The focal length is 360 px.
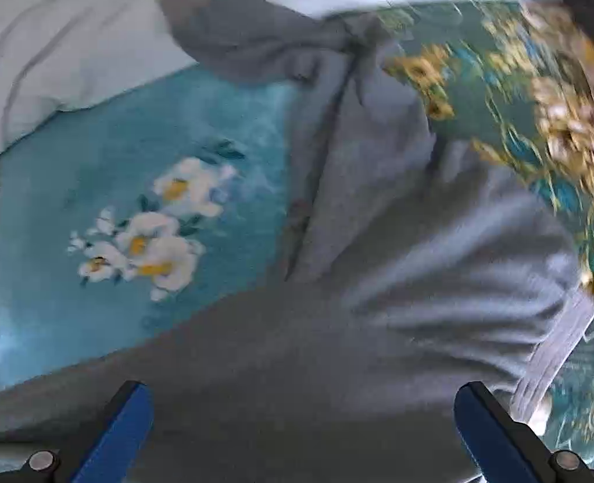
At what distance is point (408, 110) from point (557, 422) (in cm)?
36.3

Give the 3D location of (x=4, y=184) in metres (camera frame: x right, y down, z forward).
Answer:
(-0.475, -0.108, 0.434)

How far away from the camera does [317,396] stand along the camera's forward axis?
0.292 m

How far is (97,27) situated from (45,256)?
0.334 m

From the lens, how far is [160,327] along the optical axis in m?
0.343

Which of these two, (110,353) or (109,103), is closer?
(110,353)

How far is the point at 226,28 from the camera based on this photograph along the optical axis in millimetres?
391

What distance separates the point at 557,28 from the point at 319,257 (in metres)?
0.516

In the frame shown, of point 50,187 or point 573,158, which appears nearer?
point 573,158

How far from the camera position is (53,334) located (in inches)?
14.20

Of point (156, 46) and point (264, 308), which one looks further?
point (156, 46)

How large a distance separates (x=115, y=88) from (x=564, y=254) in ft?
1.859

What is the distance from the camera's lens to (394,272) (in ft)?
0.982

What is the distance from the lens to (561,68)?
0.348 meters

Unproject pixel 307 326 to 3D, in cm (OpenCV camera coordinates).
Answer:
(0.9, 7.4, 30.7)

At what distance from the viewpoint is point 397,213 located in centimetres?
32.1

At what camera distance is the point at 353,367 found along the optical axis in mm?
295

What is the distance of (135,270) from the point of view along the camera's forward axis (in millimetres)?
364

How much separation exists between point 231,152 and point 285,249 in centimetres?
12.7

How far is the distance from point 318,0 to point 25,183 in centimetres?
48.7

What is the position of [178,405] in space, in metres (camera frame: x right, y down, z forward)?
(-0.116, 0.157, 0.307)
